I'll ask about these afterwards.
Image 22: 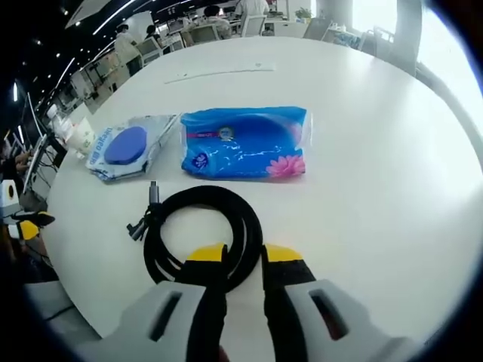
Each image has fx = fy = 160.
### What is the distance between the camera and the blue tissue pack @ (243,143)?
164 mm

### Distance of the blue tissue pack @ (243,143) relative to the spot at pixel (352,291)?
181 mm

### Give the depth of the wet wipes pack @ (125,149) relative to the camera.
200 mm

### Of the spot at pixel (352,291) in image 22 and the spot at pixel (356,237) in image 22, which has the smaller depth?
the spot at pixel (352,291) in image 22

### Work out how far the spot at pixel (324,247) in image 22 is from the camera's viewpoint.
116 mm

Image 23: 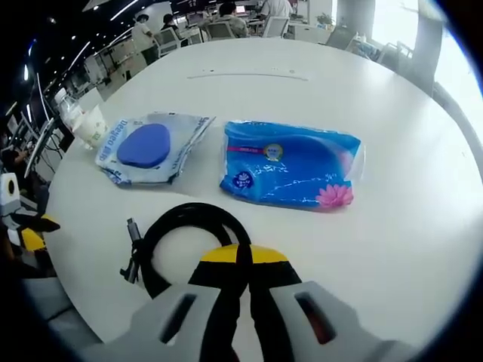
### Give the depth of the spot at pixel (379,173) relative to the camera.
150 mm

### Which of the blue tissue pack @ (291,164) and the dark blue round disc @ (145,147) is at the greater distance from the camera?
the dark blue round disc

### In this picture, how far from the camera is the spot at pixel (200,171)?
175 mm

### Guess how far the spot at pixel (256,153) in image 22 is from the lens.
160 mm

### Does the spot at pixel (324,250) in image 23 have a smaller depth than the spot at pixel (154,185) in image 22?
yes

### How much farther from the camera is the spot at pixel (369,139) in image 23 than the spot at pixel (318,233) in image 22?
58 mm

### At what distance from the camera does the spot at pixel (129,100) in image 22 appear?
356 mm

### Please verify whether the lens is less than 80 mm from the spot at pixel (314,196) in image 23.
no

